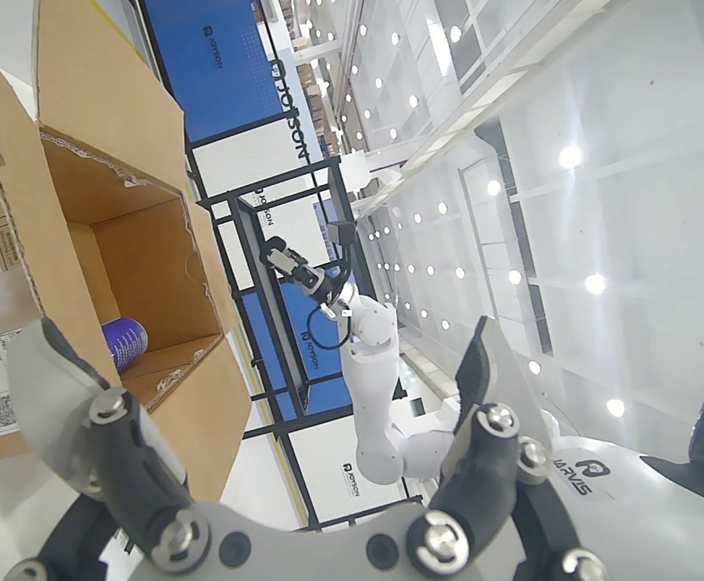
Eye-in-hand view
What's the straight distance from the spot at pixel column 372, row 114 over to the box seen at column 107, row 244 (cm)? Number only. 658
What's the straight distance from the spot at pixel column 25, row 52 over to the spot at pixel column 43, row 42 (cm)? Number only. 183
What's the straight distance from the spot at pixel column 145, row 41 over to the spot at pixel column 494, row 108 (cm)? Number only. 364
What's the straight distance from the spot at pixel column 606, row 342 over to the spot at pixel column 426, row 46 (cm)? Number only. 406
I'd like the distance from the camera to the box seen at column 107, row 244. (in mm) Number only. 502
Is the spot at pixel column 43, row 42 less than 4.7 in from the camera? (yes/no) no
